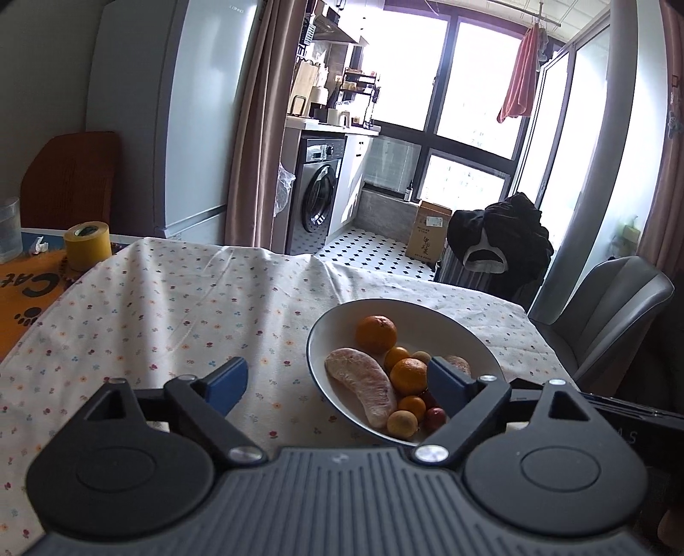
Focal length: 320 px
the spot at pixel (226, 181) depth: 1096 mm.
which nearer the spot at pixel (453, 275) or the spot at pixel (348, 94): The spot at pixel (453, 275).
camera depth of the spot at pixel (473, 263): 1161 mm.
viewer distance to the spot at pixel (312, 243): 2079 mm.
the spot at pixel (219, 228) farther than the spot at pixel (177, 156) by: 332 mm.
spatial distance the spot at pixel (219, 228) to the spot at pixel (453, 275): 955 mm.
